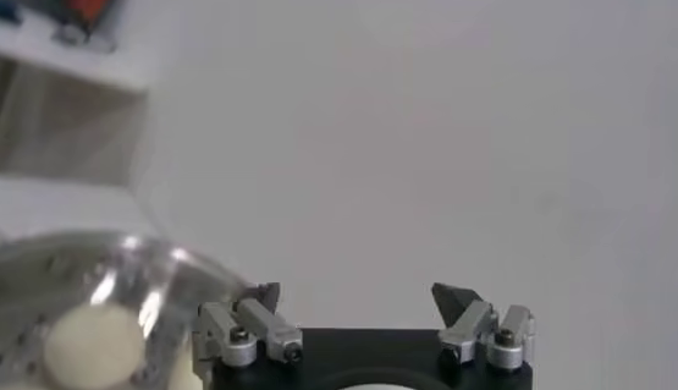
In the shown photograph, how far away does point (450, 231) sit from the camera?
1.592 ft

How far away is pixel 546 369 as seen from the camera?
414mm

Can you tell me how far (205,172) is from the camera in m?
0.79

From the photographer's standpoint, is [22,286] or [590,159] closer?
[22,286]

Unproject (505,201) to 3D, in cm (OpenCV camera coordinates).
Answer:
(18.5, 0.7, 45.0)

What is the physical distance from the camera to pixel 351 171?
1.897 ft

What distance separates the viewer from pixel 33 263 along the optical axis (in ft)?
1.16

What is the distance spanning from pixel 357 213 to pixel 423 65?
21.4 centimetres

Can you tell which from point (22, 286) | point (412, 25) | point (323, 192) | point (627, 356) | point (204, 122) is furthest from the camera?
point (204, 122)

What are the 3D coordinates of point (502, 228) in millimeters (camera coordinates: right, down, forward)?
(182, 37, 450)

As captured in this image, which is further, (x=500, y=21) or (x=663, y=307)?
(x=500, y=21)

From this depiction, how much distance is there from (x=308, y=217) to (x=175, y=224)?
28.2cm

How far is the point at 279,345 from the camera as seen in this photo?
143 millimetres

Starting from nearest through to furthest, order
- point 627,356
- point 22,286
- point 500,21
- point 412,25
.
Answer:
1. point 22,286
2. point 627,356
3. point 500,21
4. point 412,25

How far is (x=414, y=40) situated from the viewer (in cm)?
53.0

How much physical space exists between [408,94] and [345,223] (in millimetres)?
196

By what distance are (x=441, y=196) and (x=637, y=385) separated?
26.3 centimetres

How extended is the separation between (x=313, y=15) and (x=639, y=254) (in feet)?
1.78

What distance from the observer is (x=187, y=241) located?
2.364 feet

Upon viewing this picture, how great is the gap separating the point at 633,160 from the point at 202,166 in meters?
0.69

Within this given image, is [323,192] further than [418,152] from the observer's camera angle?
Yes

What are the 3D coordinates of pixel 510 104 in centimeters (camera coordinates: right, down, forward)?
(19.1, -10.1, 45.3)

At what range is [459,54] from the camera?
1.608ft
